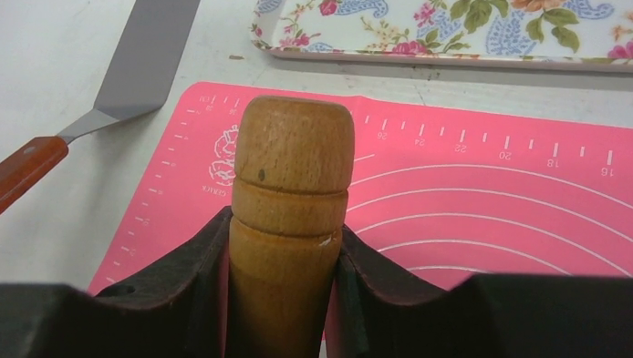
If you stretched a string from the spot at (172, 25) straight to the spot at (420, 231), how long would it be? Report lengths in cm. A rough figure will do. -> 24 centimetres.
Depth reading at the spot at (431, 269)? Report lengths in cm. A rough figure will do. -> 18 centimetres.
The spot at (420, 231) or the spot at (232, 81), which one's closer? -> The spot at (420, 231).
Distance between the spot at (181, 232) and the spot at (431, 269) please
Report lengths in cm. A rough figure will do. -> 14 centimetres.
Give me the depth of the spot at (172, 25). Report lengths in cm. A rough figure will do. -> 30 centimetres.
How much distance separates the camera from the spot at (181, 232)? Report lengths in cm. A rough figure will do. -> 22 centimetres.
Would you say the spot at (271, 1) lies more than 50 centimetres from where the camera is? Write 1 for yes and 0 for no. -> 0
